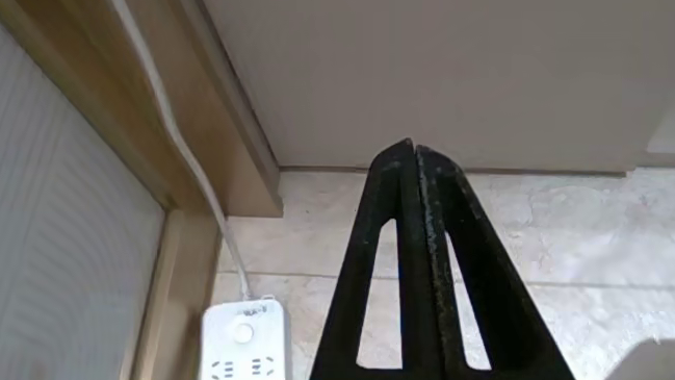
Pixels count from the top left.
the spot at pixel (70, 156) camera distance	53.9 cm
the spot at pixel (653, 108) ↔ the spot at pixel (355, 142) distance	30.6 cm
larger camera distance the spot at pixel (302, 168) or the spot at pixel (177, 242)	the spot at pixel (302, 168)
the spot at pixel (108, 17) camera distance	49.5 cm
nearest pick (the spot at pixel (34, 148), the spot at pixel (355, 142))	the spot at pixel (34, 148)
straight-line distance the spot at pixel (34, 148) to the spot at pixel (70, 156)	4.9 cm
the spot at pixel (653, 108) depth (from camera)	62.8 cm
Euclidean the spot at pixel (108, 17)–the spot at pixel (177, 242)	28.3 cm
